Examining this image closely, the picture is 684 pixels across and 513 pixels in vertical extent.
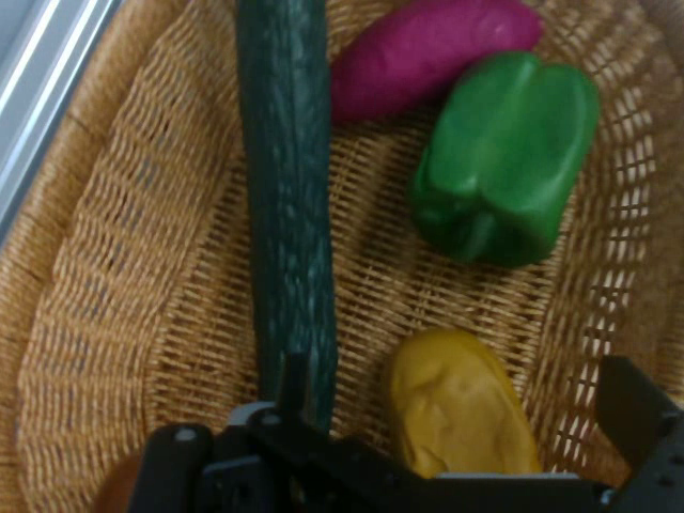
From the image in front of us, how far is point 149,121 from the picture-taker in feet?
1.01

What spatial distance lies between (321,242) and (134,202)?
0.327 feet

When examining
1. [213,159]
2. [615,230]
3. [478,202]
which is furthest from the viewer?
[213,159]

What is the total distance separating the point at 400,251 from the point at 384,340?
43 millimetres

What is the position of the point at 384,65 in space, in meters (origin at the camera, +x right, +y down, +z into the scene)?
(0.018, -0.084, 0.286)

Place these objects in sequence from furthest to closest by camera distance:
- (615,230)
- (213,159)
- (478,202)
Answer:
(213,159) → (615,230) → (478,202)

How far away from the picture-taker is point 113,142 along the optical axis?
11.70 inches

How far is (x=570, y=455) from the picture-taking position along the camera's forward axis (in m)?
0.26

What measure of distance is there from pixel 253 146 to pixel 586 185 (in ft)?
0.49

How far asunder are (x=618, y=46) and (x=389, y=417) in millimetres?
184

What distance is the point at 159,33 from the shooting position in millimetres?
302

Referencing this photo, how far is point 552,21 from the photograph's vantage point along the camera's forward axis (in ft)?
0.98

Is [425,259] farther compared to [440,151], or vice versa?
[425,259]

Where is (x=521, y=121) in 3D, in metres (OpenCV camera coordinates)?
(0.069, -0.052, 0.252)

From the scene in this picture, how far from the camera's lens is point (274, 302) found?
0.27m

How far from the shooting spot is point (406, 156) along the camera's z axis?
0.32 m

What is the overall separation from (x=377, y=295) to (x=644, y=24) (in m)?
0.16

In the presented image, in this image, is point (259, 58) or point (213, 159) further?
point (213, 159)

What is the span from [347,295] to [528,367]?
8.7 centimetres

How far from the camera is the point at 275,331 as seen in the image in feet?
0.87

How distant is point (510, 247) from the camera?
0.27 m

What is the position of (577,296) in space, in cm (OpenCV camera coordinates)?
(10.3, 1.8, 28.6)
